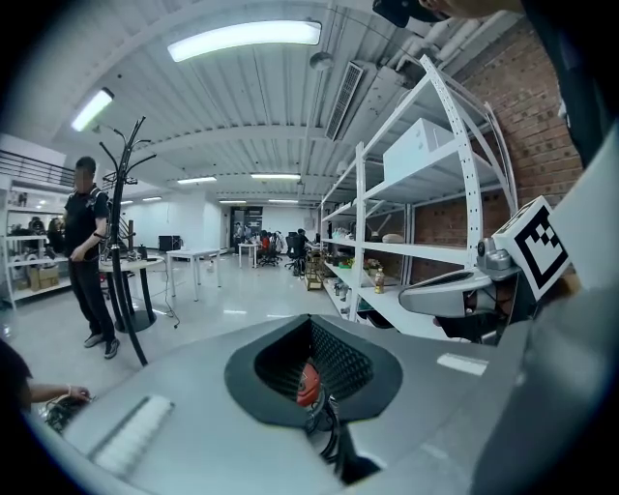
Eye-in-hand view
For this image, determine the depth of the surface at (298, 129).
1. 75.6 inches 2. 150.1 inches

1

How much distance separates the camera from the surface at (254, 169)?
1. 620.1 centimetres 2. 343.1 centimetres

2

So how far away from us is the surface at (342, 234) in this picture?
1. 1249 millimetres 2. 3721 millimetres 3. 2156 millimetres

3

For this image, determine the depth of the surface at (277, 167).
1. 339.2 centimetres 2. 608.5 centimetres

1

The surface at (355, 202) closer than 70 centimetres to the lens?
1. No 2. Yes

1

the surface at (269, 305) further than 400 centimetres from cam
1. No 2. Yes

1

